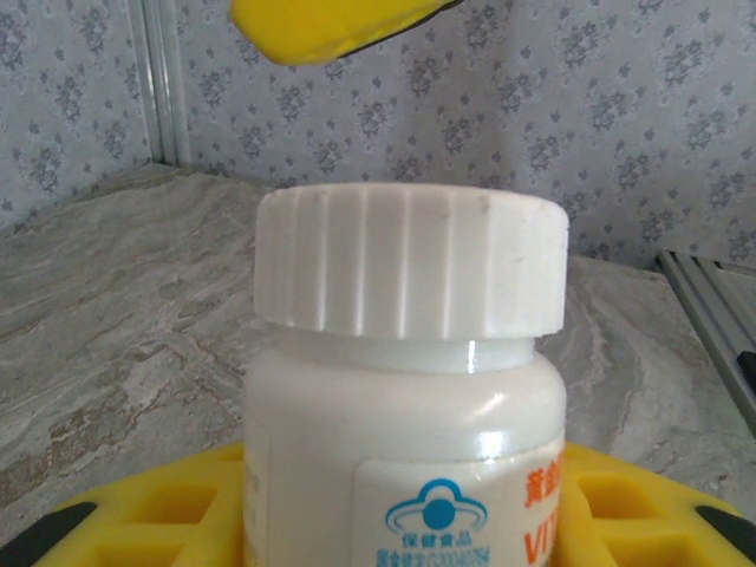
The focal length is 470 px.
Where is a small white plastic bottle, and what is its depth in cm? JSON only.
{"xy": [405, 402], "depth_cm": 4.7}
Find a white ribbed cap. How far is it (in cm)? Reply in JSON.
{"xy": [379, 260], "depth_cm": 4.6}
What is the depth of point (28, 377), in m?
0.324
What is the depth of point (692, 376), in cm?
42.5
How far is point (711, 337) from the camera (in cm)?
47.8
